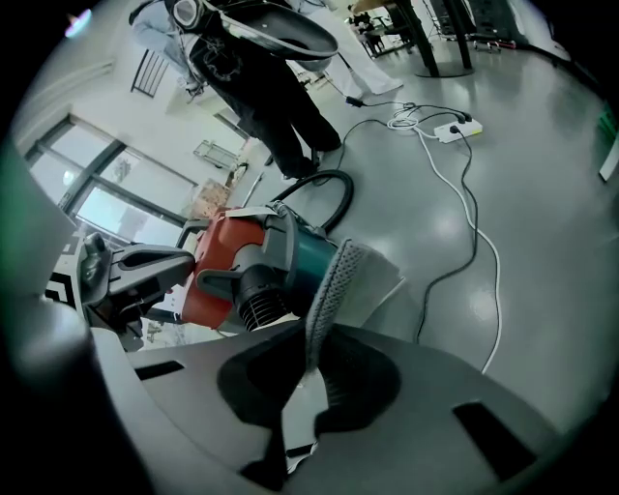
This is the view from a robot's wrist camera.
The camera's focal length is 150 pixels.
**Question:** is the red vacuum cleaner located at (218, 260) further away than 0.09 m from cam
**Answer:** yes

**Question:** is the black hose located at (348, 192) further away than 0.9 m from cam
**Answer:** no

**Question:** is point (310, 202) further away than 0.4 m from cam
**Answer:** yes

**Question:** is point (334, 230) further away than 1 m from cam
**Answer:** no

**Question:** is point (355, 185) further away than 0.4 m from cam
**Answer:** yes

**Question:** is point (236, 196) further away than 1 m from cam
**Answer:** yes

